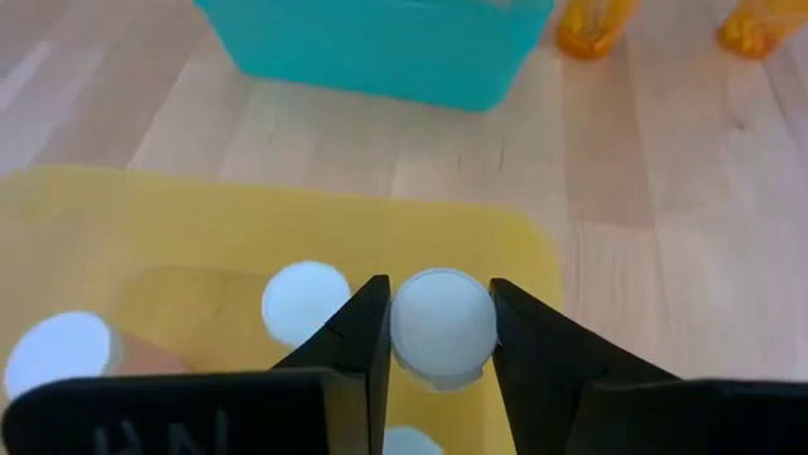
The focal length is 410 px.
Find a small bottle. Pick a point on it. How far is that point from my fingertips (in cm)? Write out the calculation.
Where the fingertips would meet: at (445, 304), depth ≈ 11.0 cm
Small bottle: at (594, 23), depth ≈ 25.2 cm
Ahead = object depth − fingertip depth = 25.2 − 11.0 = 14.2 cm
Right of the fingertips ≈ 10.6 cm
Down from the fingertips ≈ -14.9 cm
Distance = √(ahead² + right² + down²) = √(14.2² + 10.6² + (-14.9)²) = 23.2 cm
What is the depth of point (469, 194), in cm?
22.2
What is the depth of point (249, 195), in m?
0.213
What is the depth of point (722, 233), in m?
0.219
